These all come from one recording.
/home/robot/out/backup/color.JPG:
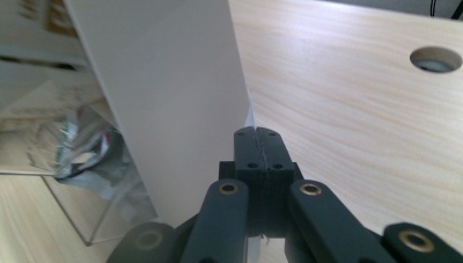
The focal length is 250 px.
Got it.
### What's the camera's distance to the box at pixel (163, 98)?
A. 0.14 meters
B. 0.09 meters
A

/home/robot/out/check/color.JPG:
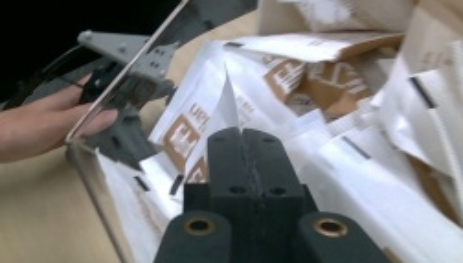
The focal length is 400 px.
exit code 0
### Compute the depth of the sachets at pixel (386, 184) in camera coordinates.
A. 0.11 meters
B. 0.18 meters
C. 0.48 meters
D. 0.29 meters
A

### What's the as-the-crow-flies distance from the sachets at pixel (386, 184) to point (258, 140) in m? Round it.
0.04 meters

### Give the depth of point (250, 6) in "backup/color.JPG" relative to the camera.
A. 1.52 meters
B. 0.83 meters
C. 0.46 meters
C

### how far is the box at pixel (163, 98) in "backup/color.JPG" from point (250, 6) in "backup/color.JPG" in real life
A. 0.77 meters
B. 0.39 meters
B

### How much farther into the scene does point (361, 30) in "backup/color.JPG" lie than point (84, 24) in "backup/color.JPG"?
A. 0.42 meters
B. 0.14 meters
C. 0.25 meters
C

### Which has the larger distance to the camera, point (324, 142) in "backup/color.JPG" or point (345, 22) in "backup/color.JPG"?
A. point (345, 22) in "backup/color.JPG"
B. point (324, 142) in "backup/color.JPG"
A

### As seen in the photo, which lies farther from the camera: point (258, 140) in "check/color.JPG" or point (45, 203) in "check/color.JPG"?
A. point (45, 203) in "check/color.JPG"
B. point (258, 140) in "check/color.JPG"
A

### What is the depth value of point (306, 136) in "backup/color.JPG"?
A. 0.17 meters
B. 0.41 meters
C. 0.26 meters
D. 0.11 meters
C

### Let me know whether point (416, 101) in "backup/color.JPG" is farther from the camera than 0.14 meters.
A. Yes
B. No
A

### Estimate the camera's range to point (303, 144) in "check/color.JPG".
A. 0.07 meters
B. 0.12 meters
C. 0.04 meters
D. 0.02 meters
B

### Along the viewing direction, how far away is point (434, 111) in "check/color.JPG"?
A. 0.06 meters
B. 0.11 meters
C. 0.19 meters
B

